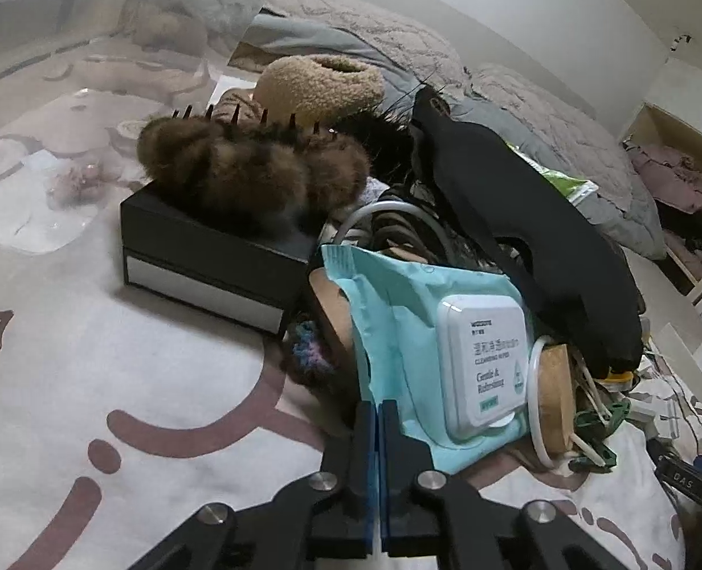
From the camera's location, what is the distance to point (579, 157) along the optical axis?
0.874 meters

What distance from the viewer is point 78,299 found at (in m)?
0.134

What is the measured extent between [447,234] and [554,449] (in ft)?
0.476

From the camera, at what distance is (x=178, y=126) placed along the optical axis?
144 mm

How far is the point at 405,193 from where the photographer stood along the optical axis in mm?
237

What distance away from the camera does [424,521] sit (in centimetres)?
6.3

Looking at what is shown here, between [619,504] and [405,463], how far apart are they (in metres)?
0.208

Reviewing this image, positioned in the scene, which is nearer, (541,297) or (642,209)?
(541,297)

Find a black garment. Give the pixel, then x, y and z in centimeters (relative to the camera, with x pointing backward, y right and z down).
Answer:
[519,229], at (-20.4, 10.7, -3.8)

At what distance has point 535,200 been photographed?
20.8 centimetres

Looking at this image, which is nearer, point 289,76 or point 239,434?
point 239,434

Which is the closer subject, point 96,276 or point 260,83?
point 96,276

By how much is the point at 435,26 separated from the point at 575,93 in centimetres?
67.7

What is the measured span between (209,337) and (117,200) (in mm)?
141

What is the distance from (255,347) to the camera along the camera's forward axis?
15.6 cm

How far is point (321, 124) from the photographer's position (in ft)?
1.060

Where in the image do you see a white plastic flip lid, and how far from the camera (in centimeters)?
(487, 364), 14.4 centimeters

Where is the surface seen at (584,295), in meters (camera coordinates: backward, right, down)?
(-0.186, 0.147, 0.003)

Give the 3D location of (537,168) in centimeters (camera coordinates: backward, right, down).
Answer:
(-31.5, 19.1, -12.7)
